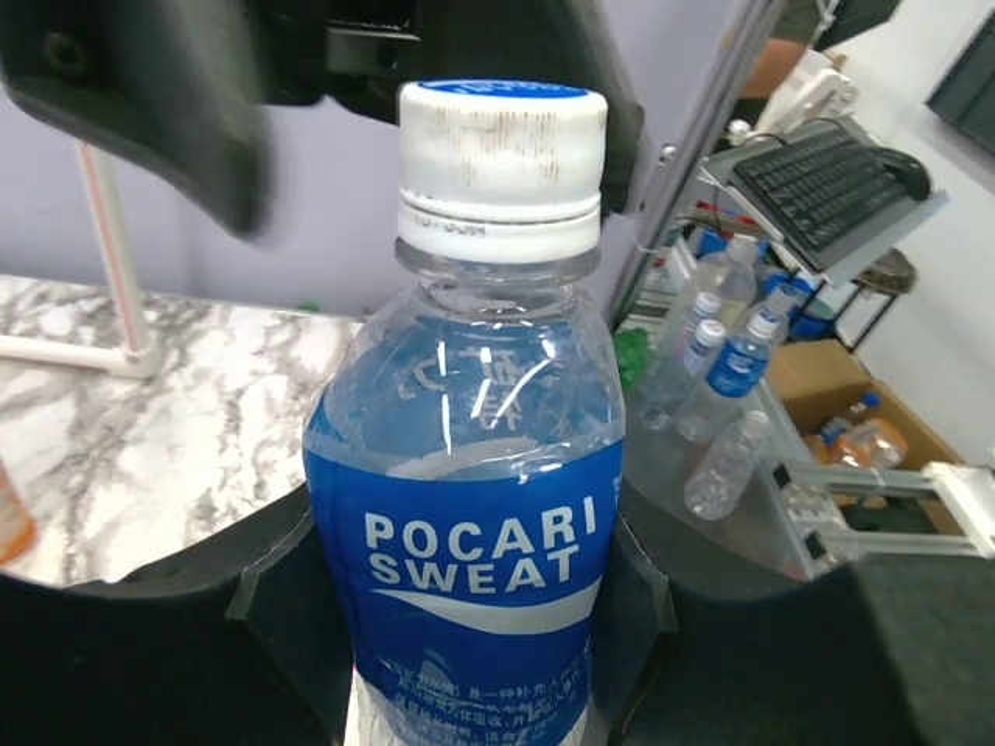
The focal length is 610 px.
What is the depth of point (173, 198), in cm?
77.4
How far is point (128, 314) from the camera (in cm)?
64.1
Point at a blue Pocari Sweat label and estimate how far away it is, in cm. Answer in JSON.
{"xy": [468, 594], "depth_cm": 9.4}
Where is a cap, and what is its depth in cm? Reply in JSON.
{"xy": [502, 156], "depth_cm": 7.8}
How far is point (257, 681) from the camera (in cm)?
7.2
